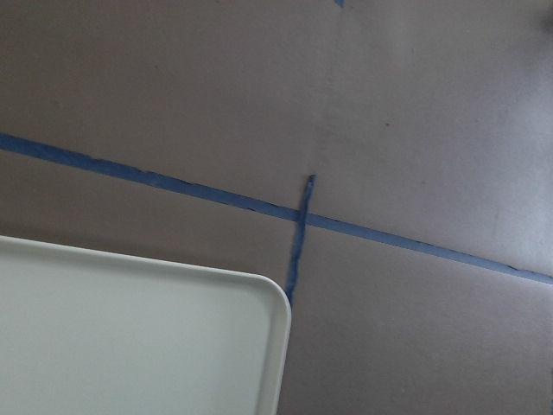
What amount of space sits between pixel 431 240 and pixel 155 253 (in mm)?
274

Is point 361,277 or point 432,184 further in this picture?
point 432,184

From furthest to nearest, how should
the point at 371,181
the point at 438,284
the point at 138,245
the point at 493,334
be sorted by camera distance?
the point at 493,334, the point at 438,284, the point at 371,181, the point at 138,245

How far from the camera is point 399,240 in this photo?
38.9 cm

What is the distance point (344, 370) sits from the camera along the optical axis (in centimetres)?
34.6

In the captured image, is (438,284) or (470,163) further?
(470,163)

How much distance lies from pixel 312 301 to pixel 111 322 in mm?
157

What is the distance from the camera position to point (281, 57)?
0.341 meters

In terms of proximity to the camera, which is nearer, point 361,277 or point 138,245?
point 138,245

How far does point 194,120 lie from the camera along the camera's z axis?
0.300 meters

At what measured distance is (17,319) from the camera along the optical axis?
0.236 m

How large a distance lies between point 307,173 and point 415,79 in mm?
173

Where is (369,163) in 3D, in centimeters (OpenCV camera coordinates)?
(8.7, -4.3, 37.8)

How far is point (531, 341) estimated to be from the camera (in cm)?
47.8

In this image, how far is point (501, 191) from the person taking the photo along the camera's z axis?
0.472 meters

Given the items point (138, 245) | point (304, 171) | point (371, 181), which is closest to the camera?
point (138, 245)

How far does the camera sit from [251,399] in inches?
11.84

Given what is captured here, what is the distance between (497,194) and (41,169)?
1.504ft

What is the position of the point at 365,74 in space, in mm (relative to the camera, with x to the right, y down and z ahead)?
(85, -129, 385)

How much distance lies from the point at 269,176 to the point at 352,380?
19.2 cm

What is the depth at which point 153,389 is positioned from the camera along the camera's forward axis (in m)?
0.269

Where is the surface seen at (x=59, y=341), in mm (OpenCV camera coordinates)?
(-133, 81, 245)

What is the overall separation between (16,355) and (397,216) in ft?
1.054
